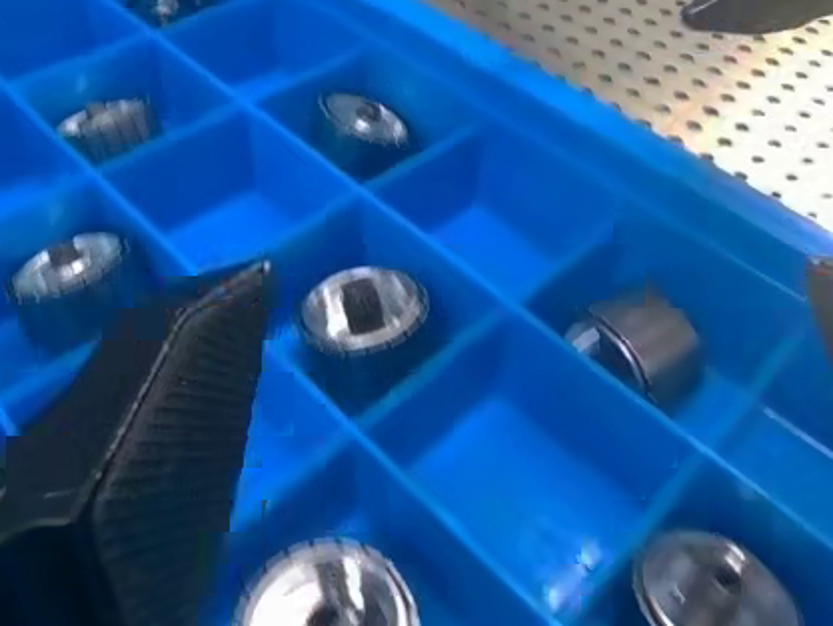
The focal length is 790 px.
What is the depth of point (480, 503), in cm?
19.6
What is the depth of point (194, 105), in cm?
26.9
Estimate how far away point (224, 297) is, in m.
0.090
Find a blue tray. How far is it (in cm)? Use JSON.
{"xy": [508, 473], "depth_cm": 20.1}
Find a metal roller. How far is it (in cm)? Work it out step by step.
Location: (326, 621)
Opposite edges: (236, 616), (418, 616)
Size in pixels = 418 - 236 = 182 px
Physical size ≈ 3.6 cm
Depth = focal length · physical size / size in pixels = 790 · 3.6 / 182 = 15.6 cm
